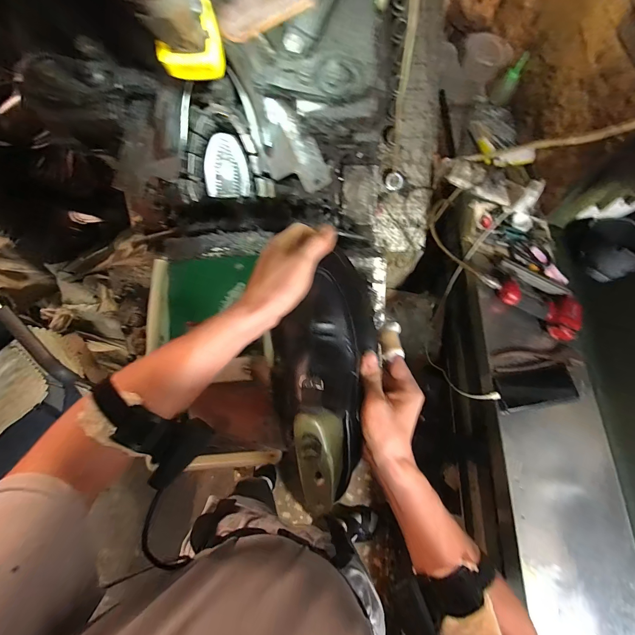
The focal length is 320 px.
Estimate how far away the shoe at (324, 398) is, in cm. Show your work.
Edges: (324, 258), (323, 513)
Actual span across the line of sight ≈ 29.1 cm
Span in the image = √((324 − 323)² + (513 − 258)²) = 255 px
Distance from the camera = focal length × actual span / span in the image = 320 × 29.1 / 255 = 36.5 cm
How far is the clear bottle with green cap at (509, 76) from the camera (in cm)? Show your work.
Edges: (527, 51), (494, 105)
Actual span across the line of sight ≈ 20.4 cm
Span in the image = √((527 − 494)² + (105 − 51)²) = 63 px
Distance from the camera = focal length × actual span / span in the image = 320 × 20.4 / 63 = 103.6 cm
